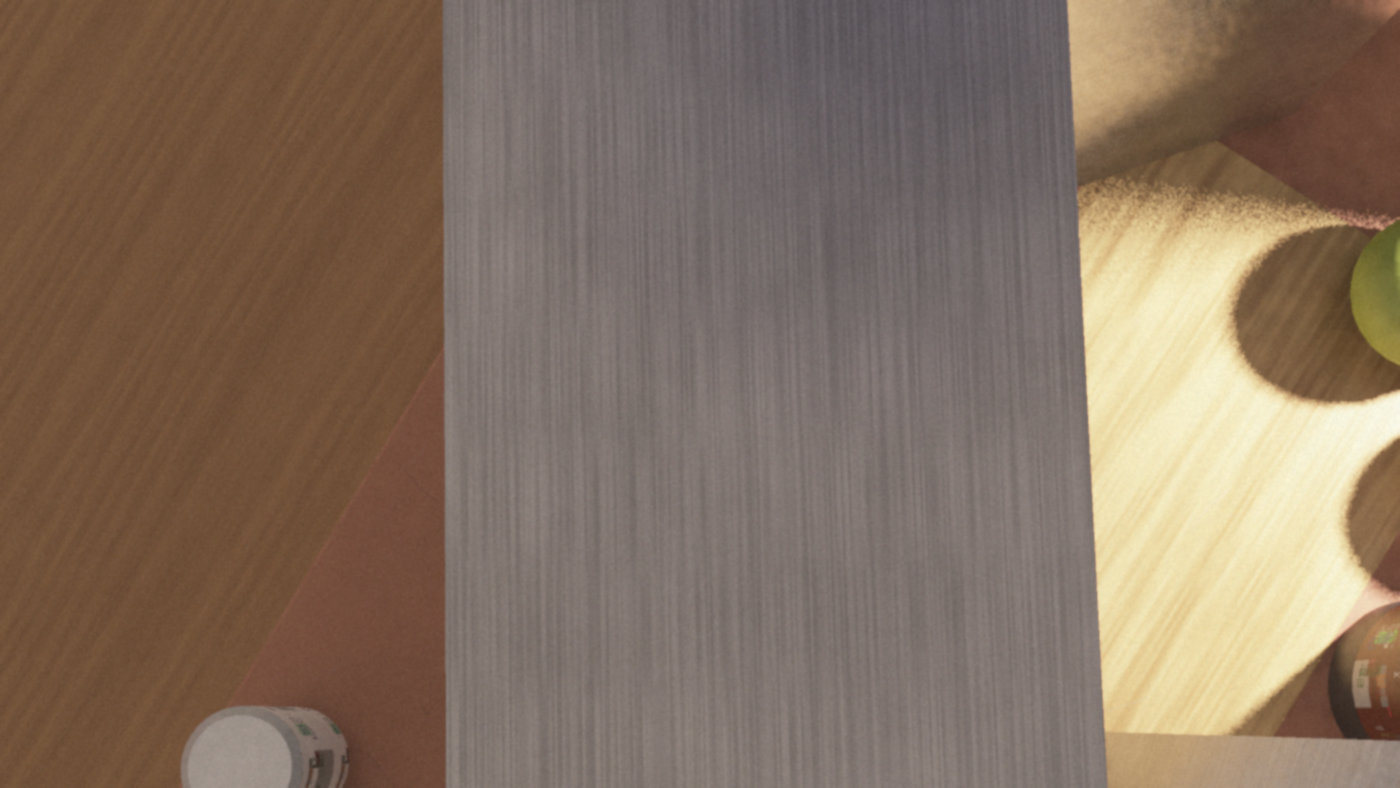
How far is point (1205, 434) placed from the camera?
107.3cm

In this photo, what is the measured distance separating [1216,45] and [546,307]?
443 millimetres

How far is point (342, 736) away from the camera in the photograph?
3.413 ft

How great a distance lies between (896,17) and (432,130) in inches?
48.60

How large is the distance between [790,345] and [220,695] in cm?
123.6

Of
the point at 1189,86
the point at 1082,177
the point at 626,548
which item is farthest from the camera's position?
the point at 1082,177

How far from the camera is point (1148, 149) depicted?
1.05m

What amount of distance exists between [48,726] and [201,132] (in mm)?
497

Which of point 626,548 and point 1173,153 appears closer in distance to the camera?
point 626,548

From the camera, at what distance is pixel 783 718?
525mm

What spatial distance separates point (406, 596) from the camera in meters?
1.06

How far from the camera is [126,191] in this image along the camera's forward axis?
1.74 m

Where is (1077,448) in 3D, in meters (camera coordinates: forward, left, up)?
(0.536, -0.096, -0.014)

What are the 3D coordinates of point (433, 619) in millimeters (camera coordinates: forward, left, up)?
(1057, 133, -113)

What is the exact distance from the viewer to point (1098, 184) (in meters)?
1.09

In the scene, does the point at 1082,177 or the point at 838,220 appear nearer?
the point at 838,220

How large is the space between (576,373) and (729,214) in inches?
2.25

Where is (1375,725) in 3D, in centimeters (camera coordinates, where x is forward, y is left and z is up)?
(99.2, -31.7, -15.6)

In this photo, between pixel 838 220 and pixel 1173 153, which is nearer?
pixel 838 220

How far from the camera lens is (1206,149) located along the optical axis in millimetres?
1095

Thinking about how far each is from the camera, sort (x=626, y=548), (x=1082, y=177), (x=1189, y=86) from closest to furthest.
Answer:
(x=626, y=548)
(x=1189, y=86)
(x=1082, y=177)

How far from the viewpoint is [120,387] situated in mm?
1717

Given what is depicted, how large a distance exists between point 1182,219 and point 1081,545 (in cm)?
59.2
